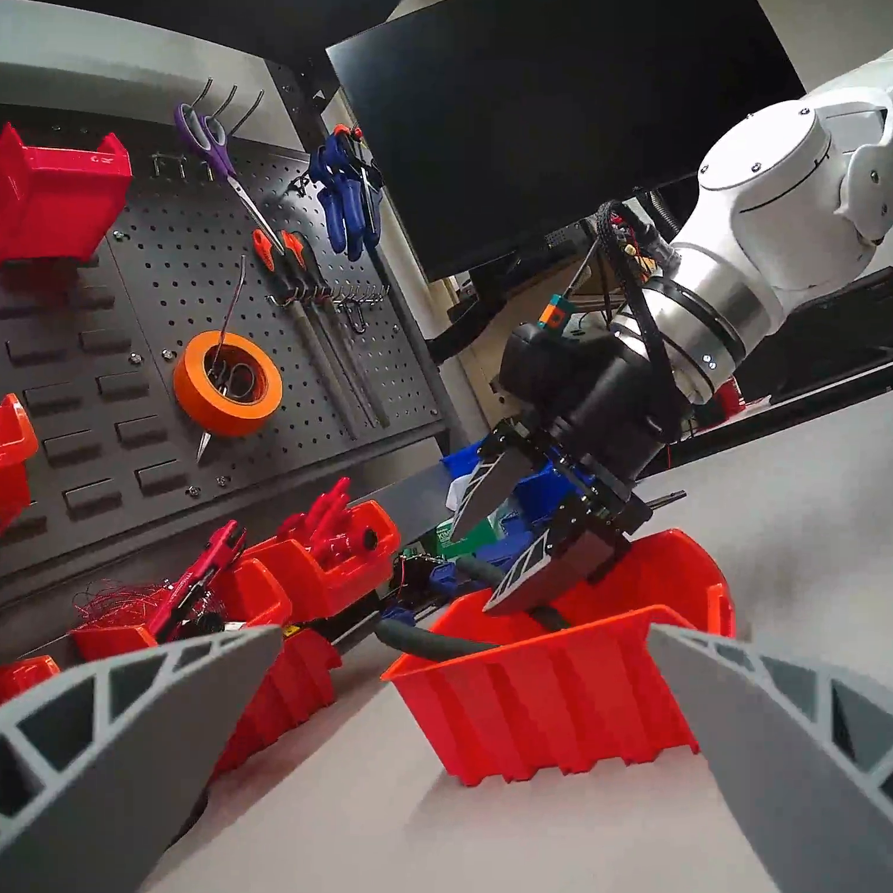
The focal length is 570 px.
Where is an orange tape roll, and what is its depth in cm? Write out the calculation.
Location: (230, 415)
Edge pixels: (185, 348), (267, 419)
Size in pixels = √((267 − 185)² + (419 − 348)²) = 108 px
Physical size ≈ 11.3 cm
Depth = focal length × physical size ÷ size in pixels = 570 × 11.3 ÷ 108 = 59.6 cm
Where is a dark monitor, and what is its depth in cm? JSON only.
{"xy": [543, 95], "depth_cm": 70.9}
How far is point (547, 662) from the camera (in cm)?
24.0
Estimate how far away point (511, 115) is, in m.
0.714
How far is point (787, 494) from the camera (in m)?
0.516
